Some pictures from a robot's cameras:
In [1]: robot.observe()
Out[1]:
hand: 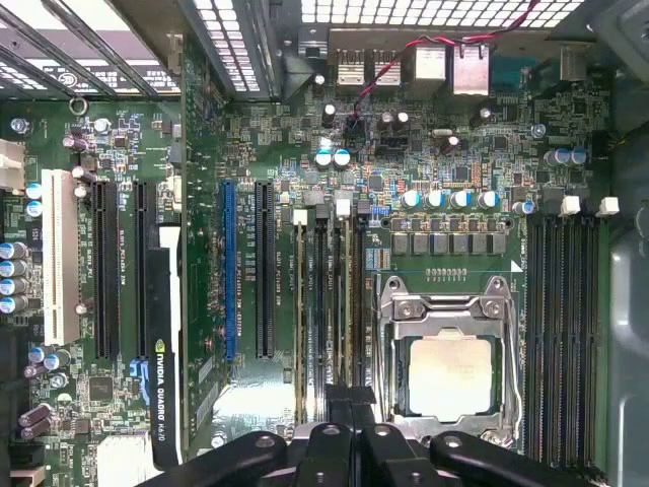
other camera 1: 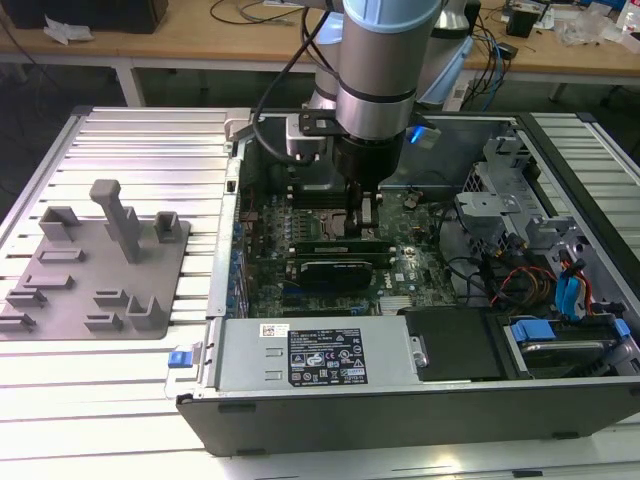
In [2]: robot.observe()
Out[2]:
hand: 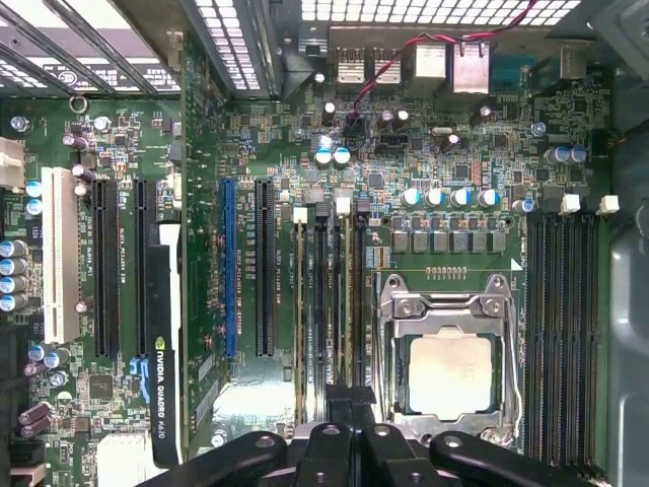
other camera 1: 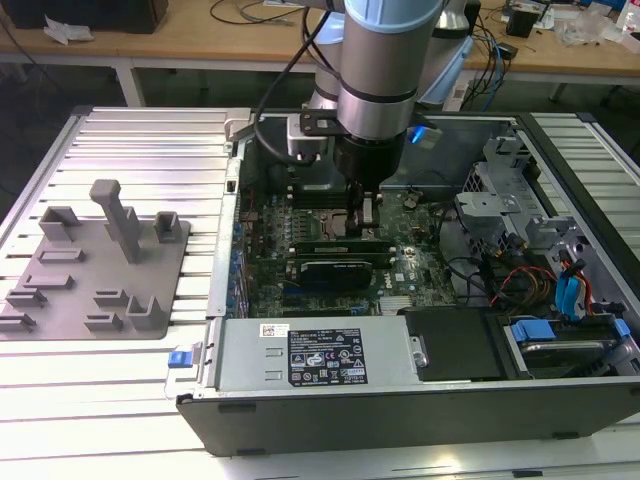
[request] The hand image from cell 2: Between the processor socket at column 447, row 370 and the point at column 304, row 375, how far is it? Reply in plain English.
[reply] The direct distance between the point at column 304, row 375 and the processor socket at column 447, row 370 works out to 7.4 centimeters.
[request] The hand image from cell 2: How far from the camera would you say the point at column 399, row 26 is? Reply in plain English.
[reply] From the lens, the point at column 399, row 26 is about 17.4 centimeters away.
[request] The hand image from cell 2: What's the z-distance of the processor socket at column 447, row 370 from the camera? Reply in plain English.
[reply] The processor socket at column 447, row 370 appears at a camera distance of 20.7 centimeters.
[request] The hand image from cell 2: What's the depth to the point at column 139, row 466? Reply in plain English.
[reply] The image puts the point at column 139, row 466 at a depth of 20.1 centimeters.
